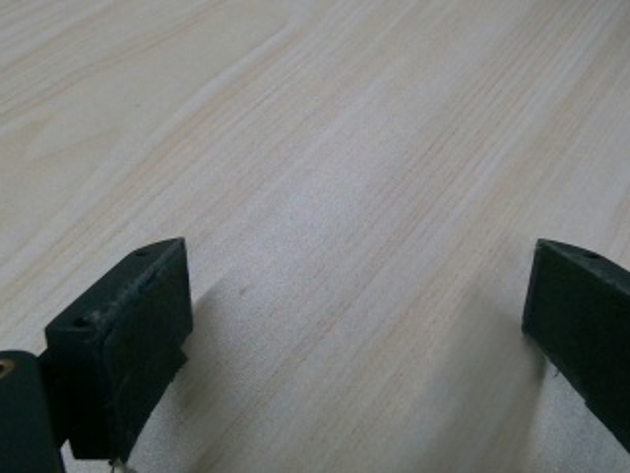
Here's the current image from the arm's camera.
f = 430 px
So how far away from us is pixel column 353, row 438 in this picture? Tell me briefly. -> Along the camera's viewing axis, pixel column 353, row 438 is 3.6 in out.
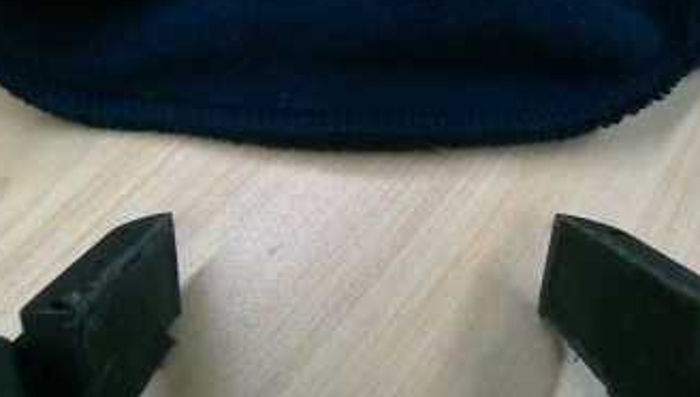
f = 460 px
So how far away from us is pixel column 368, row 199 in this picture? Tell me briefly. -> Along the camera's viewing axis, pixel column 368, row 199 is 4.6 in out.
